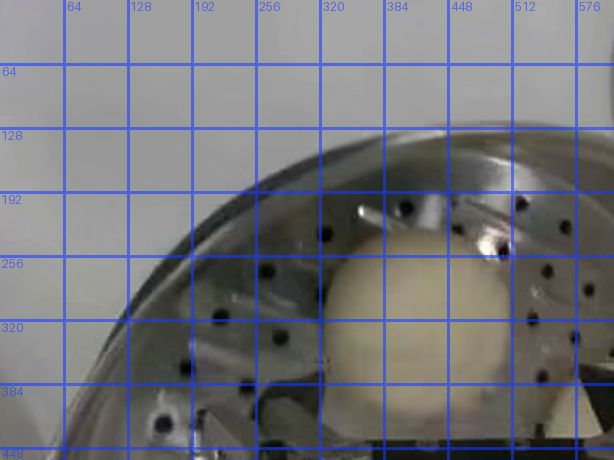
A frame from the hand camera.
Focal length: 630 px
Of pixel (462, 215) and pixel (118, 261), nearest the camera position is pixel (462, 215).
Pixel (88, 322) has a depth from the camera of 393 millimeters.
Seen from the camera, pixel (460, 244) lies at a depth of 243 millimeters.
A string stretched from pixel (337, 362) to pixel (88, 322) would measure 192 millimeters.
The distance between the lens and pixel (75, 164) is 386 millimeters.
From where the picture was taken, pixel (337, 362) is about 258 millimeters away.
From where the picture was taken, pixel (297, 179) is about 193 millimeters away.
